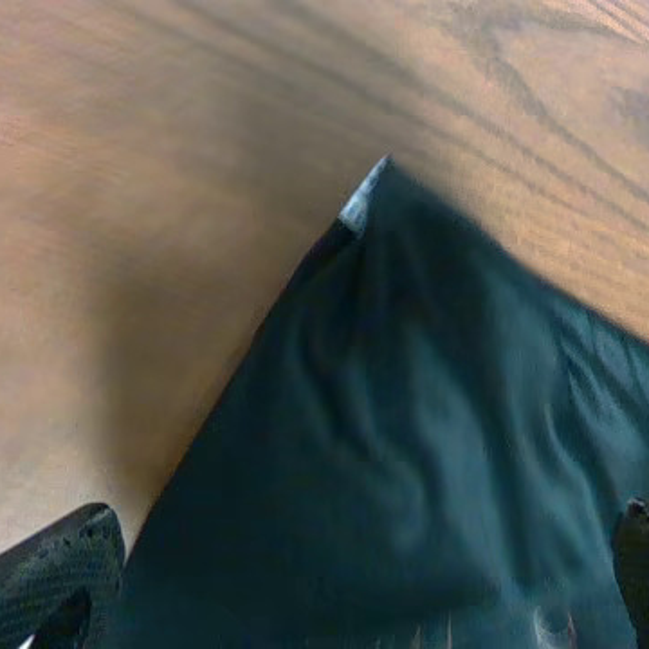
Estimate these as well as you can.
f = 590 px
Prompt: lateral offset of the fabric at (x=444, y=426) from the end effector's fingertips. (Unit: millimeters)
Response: 27 mm to the right

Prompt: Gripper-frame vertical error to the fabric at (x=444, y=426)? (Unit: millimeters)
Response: 50 mm down

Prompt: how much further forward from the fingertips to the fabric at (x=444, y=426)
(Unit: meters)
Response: 0.099 m

